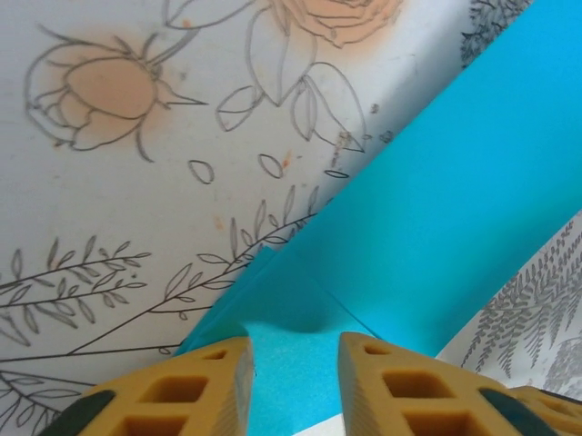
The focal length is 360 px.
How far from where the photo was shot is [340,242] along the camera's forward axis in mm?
96

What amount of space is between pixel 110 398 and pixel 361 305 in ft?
0.230

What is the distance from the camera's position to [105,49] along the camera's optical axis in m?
0.056

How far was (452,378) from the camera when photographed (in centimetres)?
6.6

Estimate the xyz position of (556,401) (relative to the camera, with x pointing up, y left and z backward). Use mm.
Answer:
(-66, -97, -128)

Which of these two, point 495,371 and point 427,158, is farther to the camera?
point 495,371

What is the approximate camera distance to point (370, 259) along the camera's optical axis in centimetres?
10.3

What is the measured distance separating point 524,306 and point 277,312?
0.514 ft

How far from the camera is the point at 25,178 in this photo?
57 millimetres

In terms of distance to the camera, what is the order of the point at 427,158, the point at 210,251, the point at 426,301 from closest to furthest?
the point at 210,251 < the point at 427,158 < the point at 426,301

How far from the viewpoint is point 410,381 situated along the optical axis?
0.234ft

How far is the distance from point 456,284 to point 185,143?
103 mm

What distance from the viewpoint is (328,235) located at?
0.094m

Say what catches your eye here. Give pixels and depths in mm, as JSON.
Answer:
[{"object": "paper", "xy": [455, 182], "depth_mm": 110}]

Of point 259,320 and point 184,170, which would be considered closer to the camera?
point 184,170

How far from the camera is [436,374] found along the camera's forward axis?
0.068 metres

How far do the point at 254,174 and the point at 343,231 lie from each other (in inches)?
1.22

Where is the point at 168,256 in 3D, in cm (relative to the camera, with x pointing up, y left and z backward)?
(-0.8, 2.5, -7.4)
